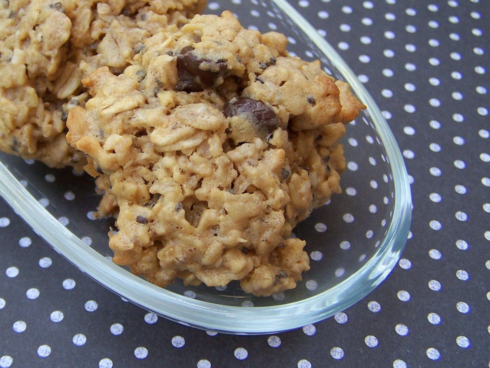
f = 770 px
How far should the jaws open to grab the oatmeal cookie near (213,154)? roughly 5.2 centimeters
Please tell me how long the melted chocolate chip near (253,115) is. Estimated 1.1 centimeters.
